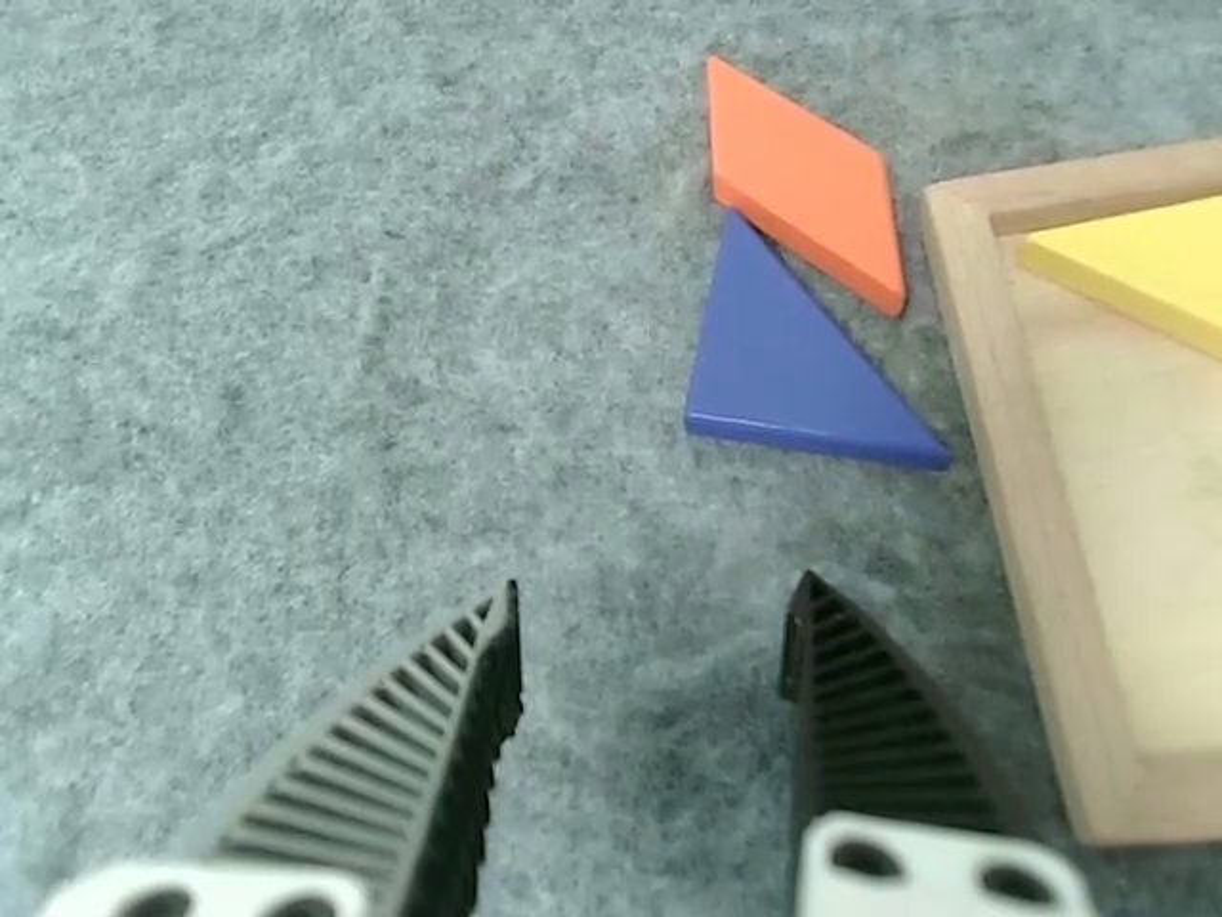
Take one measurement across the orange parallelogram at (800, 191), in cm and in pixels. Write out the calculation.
Actual size ≈ 2.7 cm
Opposite edges: (771, 235), (842, 131)
Size in the image = sqrt((842 - 771)^2 + (235 - 131)^2) = 126 px
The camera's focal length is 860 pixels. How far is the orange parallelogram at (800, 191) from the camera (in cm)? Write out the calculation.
Distance = focal length * actual size / size in the image = 860 * 2.7 / 126 = 18.4 cm
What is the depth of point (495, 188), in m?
0.199
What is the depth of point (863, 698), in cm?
10.0
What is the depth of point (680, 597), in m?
0.162
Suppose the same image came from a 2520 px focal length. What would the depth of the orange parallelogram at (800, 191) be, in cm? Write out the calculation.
Distance = focal length * actual size / size in the image = 2520 * 2.7 / 126 = 54.0 cm
